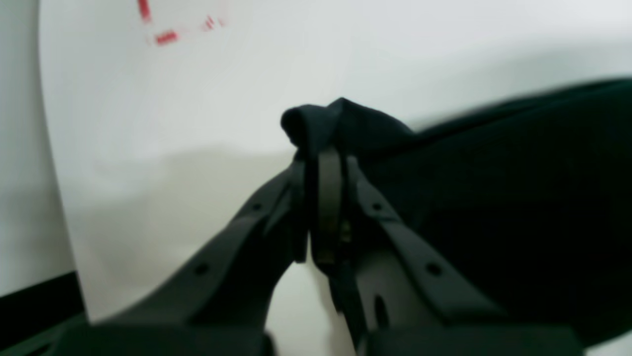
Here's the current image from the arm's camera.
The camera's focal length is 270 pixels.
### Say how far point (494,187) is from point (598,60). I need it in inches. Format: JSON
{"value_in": 3.7}

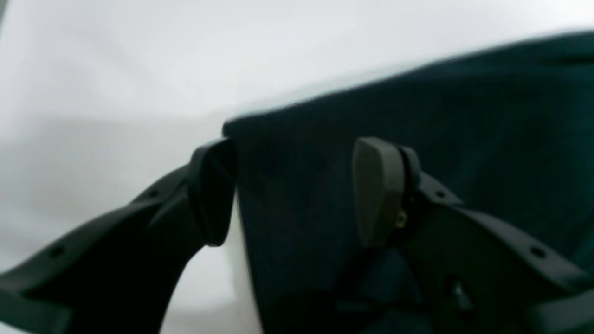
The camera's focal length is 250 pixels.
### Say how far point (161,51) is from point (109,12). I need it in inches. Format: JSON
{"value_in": 1.9}

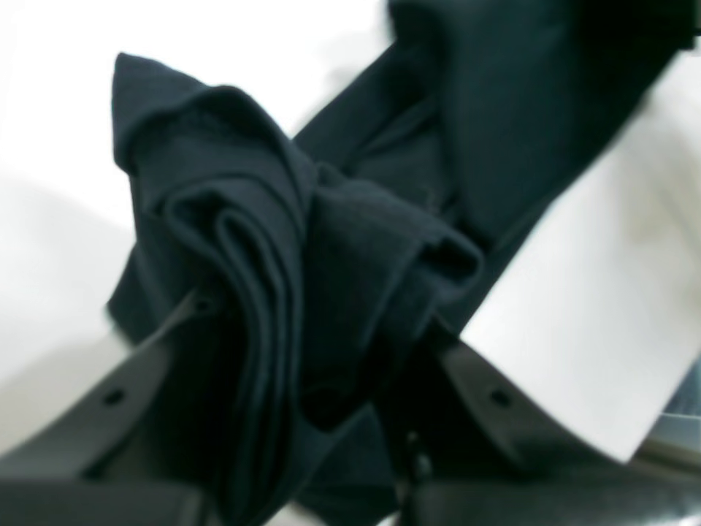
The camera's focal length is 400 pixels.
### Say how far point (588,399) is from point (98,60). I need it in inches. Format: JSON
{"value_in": 15.2}

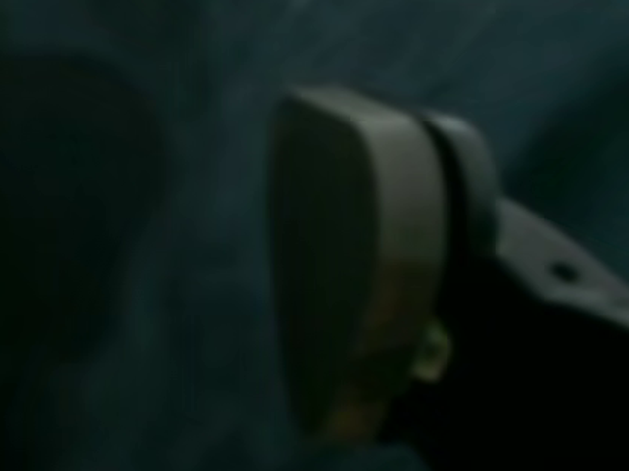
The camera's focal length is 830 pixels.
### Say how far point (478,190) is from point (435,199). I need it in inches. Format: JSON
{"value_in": 0.2}

